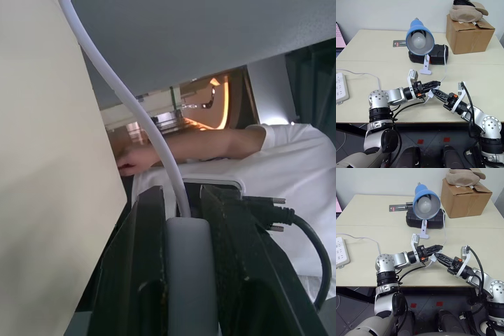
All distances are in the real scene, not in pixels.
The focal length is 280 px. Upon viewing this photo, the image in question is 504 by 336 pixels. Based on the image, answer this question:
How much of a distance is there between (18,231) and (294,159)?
0.695 m

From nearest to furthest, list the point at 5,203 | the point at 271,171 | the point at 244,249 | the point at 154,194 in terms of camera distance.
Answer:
the point at 244,249
the point at 154,194
the point at 5,203
the point at 271,171

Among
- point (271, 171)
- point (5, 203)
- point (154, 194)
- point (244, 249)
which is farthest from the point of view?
point (271, 171)

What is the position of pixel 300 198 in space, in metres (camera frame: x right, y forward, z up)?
(0.325, 0.686, -0.075)

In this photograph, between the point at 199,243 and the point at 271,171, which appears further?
the point at 271,171

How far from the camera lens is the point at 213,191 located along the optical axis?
91 mm

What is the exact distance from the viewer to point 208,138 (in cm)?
77.6

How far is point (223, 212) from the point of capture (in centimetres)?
7.5

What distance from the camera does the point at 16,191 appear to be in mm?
206

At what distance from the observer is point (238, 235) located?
6.7cm

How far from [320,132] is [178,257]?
33.73 inches

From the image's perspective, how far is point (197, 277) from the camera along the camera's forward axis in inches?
2.77

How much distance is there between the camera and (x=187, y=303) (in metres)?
0.067

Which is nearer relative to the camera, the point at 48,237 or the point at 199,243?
the point at 199,243

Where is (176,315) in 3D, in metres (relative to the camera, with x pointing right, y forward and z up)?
(0.002, 0.066, -0.036)

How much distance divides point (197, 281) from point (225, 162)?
0.719m

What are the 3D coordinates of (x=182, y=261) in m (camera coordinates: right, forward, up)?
(0.004, 0.073, -0.025)

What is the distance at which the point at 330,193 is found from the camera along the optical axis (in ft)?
2.345

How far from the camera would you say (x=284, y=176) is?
704 mm

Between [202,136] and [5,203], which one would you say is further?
[202,136]

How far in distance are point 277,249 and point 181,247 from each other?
0.024m

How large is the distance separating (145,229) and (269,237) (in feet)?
0.103
